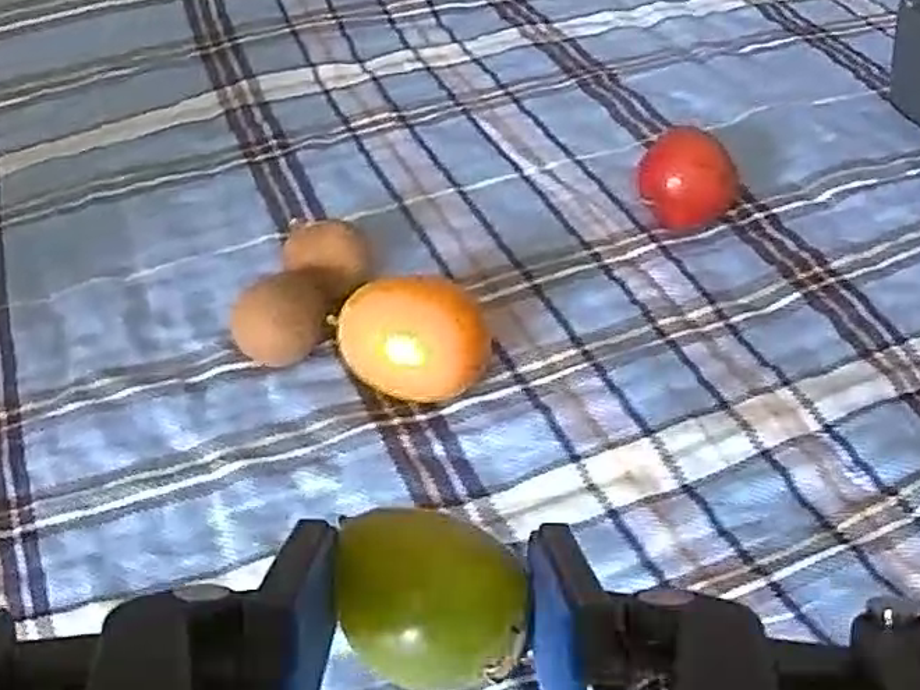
Prompt: Starting at the camera, which would the arm touch after the longer straight move, the green fruit at 431,598 or the red fruit at 686,177?
Response: the red fruit

Prompt: If columns are counted from the image's right edge, is the orange fruit at 411,338's column number minus the red fruit at 686,177's negative or positive?
Response: positive

Prompt: If the photo were cut vertically halfway between the green fruit at 431,598 and the red fruit at 686,177, would the red fruit at 686,177 be on the right or left piece?
Response: right

